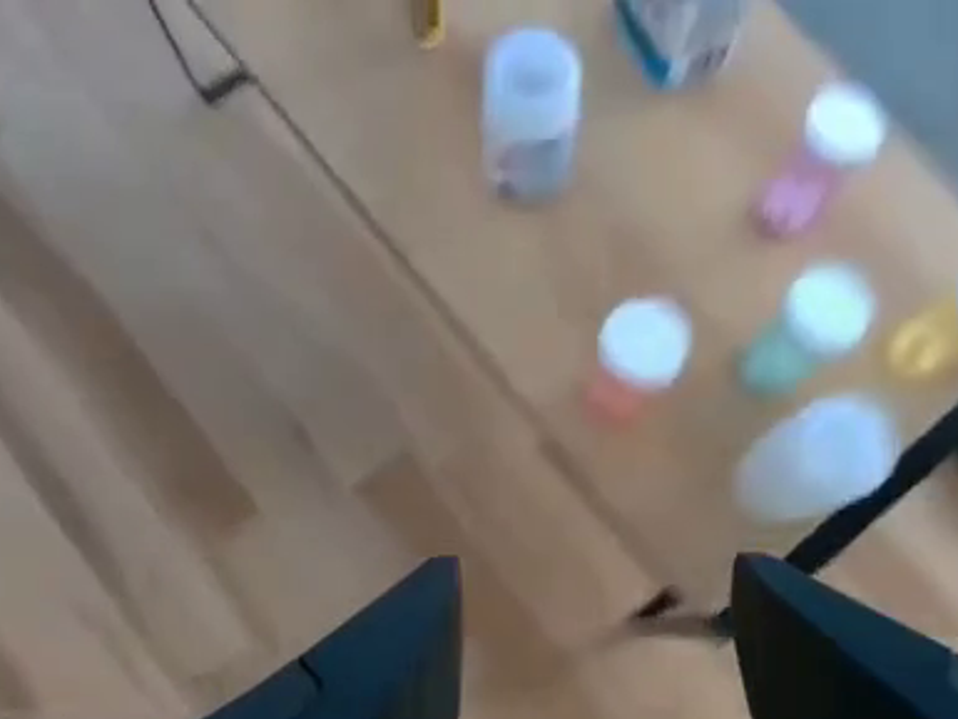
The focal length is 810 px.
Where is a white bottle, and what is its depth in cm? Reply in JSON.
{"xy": [824, 456], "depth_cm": 24.4}
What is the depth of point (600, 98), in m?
0.334
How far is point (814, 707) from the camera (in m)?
0.082
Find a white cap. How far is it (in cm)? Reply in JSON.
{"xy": [648, 332], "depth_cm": 24.4}
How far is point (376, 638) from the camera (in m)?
0.079
